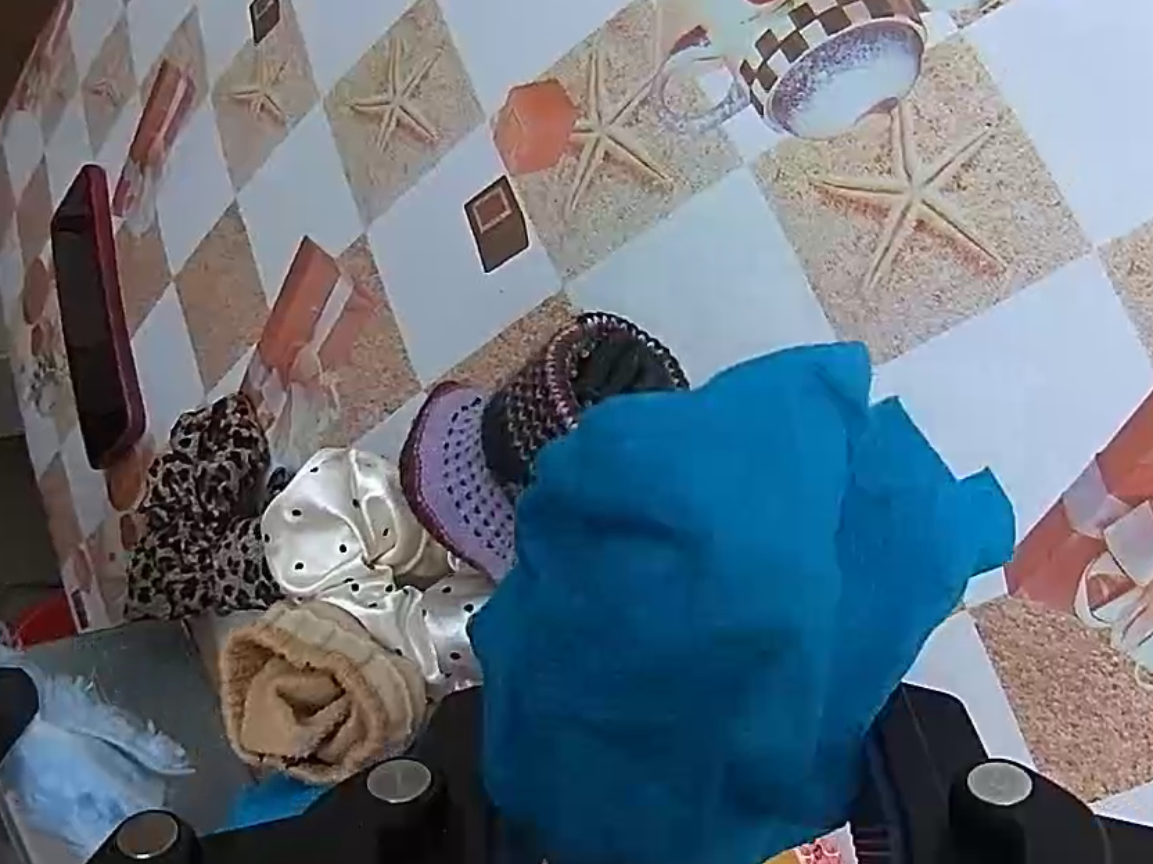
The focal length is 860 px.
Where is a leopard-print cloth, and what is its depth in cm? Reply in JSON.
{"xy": [201, 515], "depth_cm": 29.1}
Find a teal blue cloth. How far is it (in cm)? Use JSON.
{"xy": [714, 633], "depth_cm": 8.0}
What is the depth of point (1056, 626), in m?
0.190
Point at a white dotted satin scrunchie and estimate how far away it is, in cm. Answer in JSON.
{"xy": [347, 543], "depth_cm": 22.4}
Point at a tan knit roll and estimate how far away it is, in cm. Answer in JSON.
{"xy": [312, 695], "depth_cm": 19.7}
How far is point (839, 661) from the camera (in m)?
0.086
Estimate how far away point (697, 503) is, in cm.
8.2
